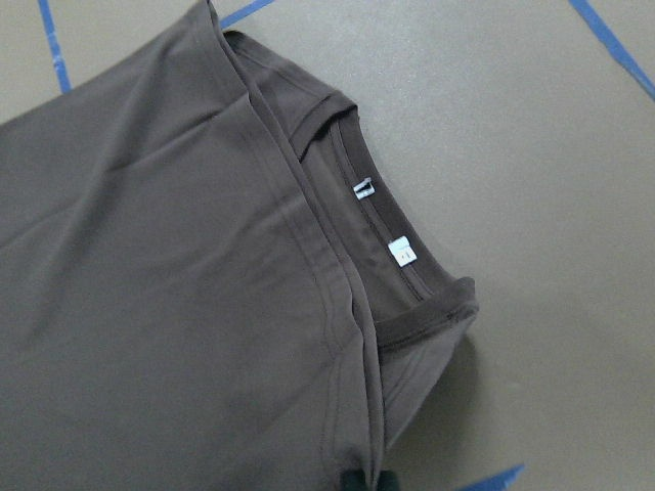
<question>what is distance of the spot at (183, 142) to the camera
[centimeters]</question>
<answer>35.6</answer>
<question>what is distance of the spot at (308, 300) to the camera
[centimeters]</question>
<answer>31.0</answer>
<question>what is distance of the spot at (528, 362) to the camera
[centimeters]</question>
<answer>28.1</answer>
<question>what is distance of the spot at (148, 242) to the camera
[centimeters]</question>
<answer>34.5</answer>
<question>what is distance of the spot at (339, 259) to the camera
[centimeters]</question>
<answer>30.9</answer>
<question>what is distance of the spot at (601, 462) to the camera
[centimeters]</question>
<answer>26.0</answer>
